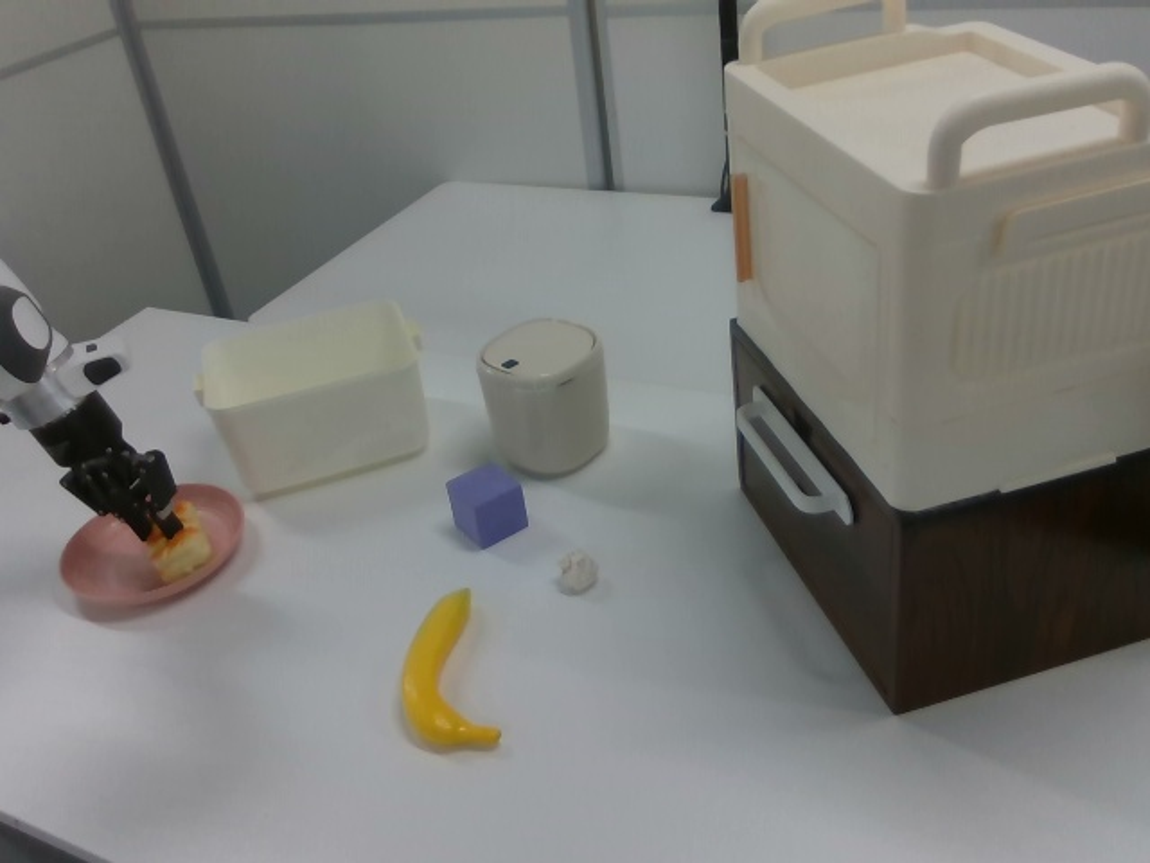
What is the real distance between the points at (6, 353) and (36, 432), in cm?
16.9
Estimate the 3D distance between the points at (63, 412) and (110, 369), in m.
0.06
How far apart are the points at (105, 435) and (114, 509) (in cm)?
10.6
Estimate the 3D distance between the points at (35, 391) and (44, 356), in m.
0.07
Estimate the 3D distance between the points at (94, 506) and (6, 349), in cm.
27.8
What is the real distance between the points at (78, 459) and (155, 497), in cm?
8.3
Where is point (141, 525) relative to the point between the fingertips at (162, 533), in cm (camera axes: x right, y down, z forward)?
-2.4, -0.8, 0.1
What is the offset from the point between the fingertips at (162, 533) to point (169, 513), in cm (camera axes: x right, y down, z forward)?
1.8, -2.4, -2.8
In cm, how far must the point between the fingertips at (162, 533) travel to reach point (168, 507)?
4.5
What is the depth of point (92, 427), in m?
1.09
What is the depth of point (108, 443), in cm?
110.0
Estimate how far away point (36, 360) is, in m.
0.97
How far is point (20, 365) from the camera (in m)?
0.95
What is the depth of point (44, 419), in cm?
105.6
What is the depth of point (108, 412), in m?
1.11
